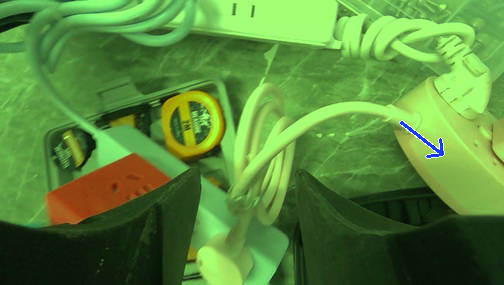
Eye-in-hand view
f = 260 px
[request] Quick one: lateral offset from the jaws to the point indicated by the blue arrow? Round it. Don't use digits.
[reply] Right four inches
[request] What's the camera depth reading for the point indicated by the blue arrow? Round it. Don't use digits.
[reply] Five inches
